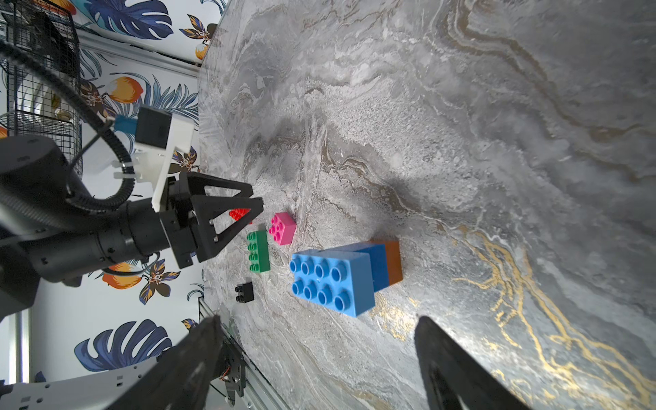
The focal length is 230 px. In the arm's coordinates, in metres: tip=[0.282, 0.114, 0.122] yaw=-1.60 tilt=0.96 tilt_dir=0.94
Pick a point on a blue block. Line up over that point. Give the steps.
Blue block: at (333, 281)
Going straight down, the gripper lands at: (440, 276)
Offset right in the picture ≈ -0.030 m
Offset up in the picture ≈ 0.005 m (measured parallel to the ground, though from here the point appears below the landing spot)
Picture right, in the arm's axes = (cos(yaw), sin(yaw)) = (cos(-1.60), sin(-1.60)) = (-0.029, -1.000)
Picture up, in the arm's axes = (-sin(yaw), cos(yaw)) = (1.000, -0.029)
Move = offset right × picture right + offset up × picture up = -0.030 × (-0.029, -1.000) + 0.005 × (1.000, -0.029) = (0.006, 0.030) m
New position = tip + move = (0.282, 0.114) + (0.006, 0.030) = (0.288, 0.144) m
Distance to move = √(0.006² + 0.030²) = 0.031 m
Lined up to begin with (within 0.02 m)? 0.031 ≥ 0.02, so no
